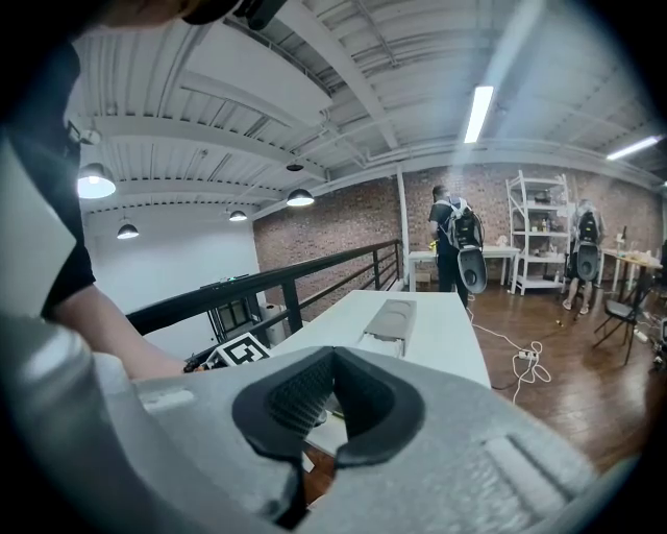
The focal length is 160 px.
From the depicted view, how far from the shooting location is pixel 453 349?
1.155 ft

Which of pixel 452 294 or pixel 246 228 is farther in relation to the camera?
pixel 246 228

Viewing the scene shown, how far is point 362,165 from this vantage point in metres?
2.96

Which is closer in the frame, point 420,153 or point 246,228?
point 420,153

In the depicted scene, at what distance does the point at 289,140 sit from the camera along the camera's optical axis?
7.422 feet

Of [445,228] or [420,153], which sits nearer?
[445,228]

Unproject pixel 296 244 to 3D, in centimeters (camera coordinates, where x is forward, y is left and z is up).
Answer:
(475.2, 117.9, 75.6)

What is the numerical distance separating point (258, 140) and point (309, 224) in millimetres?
2525

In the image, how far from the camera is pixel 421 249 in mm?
3018

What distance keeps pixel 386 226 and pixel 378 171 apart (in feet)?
4.08

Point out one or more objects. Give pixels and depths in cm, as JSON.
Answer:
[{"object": "box", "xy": [392, 317], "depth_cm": 46.7}]

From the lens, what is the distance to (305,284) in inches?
183.23

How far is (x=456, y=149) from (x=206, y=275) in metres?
7.44

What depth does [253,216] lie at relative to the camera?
529.9cm

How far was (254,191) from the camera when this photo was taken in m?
3.94

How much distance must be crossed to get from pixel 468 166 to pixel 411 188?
1.26 metres

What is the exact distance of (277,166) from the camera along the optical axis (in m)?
3.08

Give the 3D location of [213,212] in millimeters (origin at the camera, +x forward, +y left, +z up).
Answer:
(4353, 4077, 1908)
